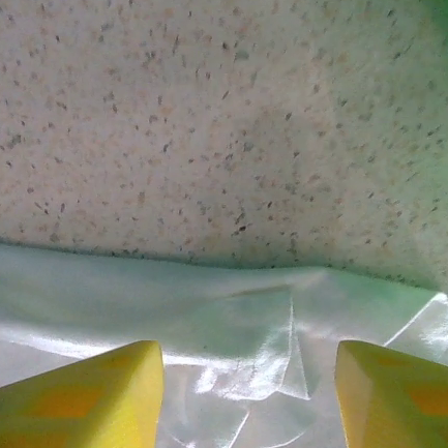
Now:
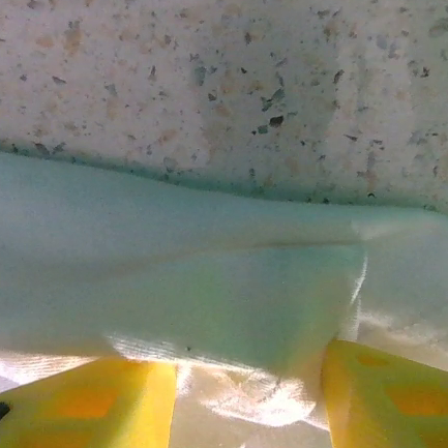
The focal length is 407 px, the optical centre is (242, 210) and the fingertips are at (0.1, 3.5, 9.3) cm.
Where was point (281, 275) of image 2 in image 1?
[248, 311]
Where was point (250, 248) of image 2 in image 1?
[229, 297]
